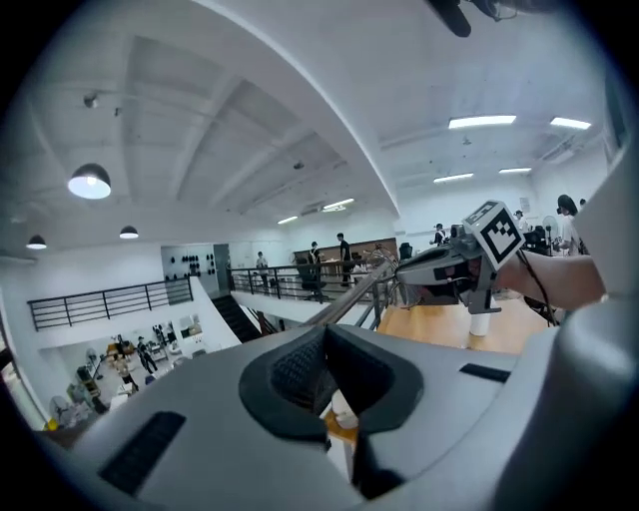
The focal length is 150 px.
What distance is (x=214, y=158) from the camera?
289.5 centimetres

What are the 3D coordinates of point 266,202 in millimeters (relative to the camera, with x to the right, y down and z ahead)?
(-2335, -2151, 5966)

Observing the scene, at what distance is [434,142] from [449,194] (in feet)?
9.35

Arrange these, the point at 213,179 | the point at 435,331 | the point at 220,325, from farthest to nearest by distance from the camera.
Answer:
the point at 213,179 → the point at 220,325 → the point at 435,331

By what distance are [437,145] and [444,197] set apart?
8.704 feet

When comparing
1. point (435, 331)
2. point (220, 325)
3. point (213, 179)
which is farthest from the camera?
point (213, 179)

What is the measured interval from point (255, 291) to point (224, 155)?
4.49 m

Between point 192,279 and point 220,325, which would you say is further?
point 192,279

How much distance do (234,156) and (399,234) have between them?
20.919 ft

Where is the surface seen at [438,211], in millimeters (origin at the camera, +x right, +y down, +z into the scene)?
(4699, -1684, 5043)

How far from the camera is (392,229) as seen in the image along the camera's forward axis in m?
6.08

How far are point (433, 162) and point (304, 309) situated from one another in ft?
19.67

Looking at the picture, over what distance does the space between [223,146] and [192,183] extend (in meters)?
2.08

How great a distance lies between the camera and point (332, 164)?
3841mm

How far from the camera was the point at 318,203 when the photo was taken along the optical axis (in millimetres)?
6650

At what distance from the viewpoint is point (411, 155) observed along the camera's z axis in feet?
11.71

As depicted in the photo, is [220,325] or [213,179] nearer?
[220,325]

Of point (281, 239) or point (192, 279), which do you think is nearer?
point (192, 279)

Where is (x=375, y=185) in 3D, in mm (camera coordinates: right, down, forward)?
(894, -1119, 2281)

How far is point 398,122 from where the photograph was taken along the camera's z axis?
2406 millimetres

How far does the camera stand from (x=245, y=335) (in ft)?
15.24

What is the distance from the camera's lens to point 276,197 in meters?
5.63

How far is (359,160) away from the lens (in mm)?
1527
